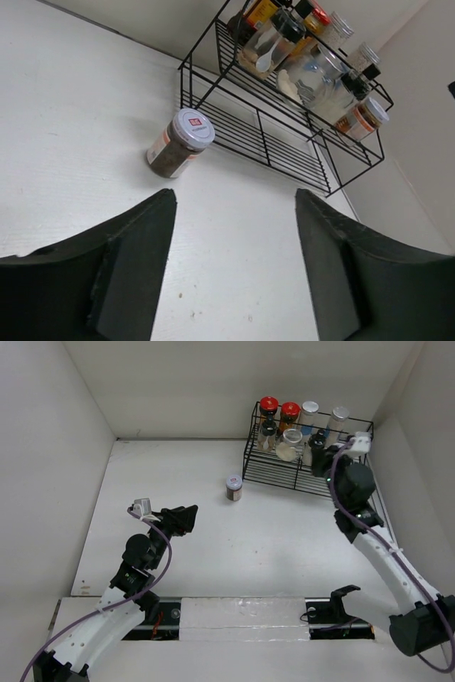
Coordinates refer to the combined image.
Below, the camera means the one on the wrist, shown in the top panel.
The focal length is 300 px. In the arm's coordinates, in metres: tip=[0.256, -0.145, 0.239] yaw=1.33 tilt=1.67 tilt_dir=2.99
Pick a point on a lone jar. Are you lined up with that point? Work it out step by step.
Lone jar: pixel (179, 142)
Going straight down, the gripper lands at: (84, 323)
Error right in the image ≈ 0.020 m
Error up in the image ≈ 0.204 m
Image right, in the arm's axes = (cos(yaw), sin(yaw)) = (cos(1.33), sin(1.33)) = (0.238, 0.971)
Image up, in the arm's axes = (-sin(yaw), cos(yaw)) = (-0.971, 0.238)
Move = error right × image right + error up × image up = 0.020 × (0.238, 0.971) + 0.204 × (-0.971, 0.238) = (-0.193, 0.068) m
Target = tip + move = (0.256, -0.145) + (-0.193, 0.068) = (0.063, -0.077) m
Length of the move = √((-0.193)² + 0.068²) = 0.205 m
Lined up (within 0.02 m)? 0.205 ≥ 0.02, so no
